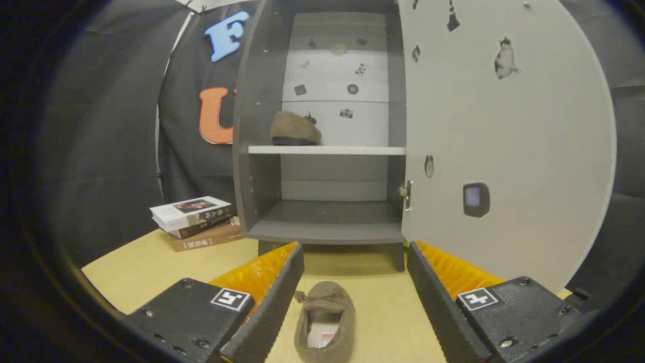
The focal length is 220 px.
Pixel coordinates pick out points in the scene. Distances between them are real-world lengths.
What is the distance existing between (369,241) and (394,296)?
0.07 meters

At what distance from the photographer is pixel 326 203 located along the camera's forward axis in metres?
0.29

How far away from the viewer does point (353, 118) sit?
287mm

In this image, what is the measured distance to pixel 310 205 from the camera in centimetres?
28.4

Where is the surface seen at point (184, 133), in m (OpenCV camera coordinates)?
(-0.310, -0.112, 0.399)

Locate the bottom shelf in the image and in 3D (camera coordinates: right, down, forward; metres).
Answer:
[327,228], at (0.004, 0.052, 0.204)

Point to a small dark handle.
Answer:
(476,199)

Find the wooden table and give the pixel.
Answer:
(135, 265)

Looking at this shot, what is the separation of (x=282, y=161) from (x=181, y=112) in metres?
0.32

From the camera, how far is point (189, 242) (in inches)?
9.15

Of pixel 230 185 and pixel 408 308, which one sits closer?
pixel 408 308

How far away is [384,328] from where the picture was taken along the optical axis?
0.408ft

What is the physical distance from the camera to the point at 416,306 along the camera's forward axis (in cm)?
14.5

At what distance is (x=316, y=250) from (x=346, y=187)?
110mm

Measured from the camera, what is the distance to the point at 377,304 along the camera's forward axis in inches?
6.12

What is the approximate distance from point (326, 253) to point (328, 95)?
0.790 ft

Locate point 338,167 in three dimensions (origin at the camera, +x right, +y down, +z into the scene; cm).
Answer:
(2.2, -2.3, 30.3)

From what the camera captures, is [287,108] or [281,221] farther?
[287,108]

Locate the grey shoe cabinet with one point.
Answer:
[254,119]

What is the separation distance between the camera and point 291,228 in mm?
206

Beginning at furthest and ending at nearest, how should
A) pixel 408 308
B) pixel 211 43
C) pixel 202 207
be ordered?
pixel 211 43 > pixel 202 207 > pixel 408 308
